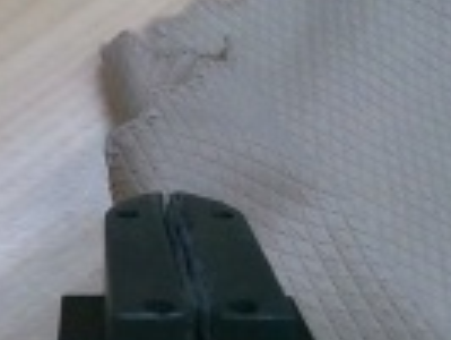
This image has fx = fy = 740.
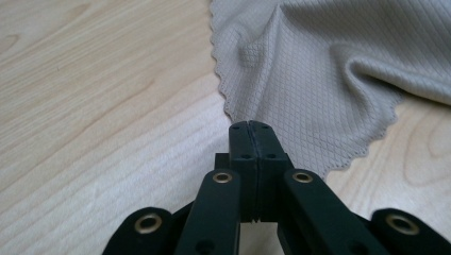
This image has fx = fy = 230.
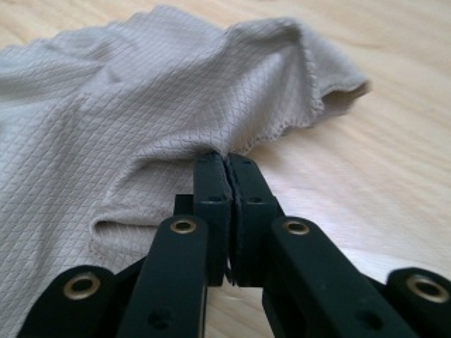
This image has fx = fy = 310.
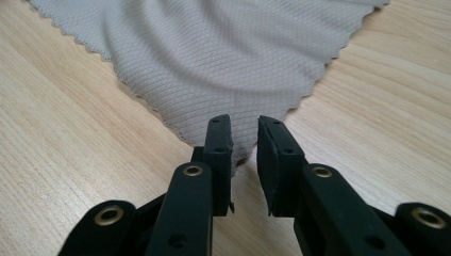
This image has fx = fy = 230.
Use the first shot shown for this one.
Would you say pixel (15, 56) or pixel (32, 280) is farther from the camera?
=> pixel (15, 56)
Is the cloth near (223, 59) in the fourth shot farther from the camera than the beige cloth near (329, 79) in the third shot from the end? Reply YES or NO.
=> YES
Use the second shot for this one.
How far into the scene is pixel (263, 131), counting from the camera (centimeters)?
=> 9.0 cm
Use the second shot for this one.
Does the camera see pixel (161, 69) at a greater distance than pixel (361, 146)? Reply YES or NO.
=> YES
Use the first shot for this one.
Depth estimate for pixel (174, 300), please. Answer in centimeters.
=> 8.3 cm
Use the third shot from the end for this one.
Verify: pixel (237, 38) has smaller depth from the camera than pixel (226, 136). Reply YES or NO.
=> NO
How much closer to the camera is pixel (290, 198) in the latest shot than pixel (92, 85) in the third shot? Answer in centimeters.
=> 4.9 cm
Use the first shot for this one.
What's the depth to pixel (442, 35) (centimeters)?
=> 18.2 cm
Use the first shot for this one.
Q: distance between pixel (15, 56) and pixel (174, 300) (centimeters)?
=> 9.6 cm
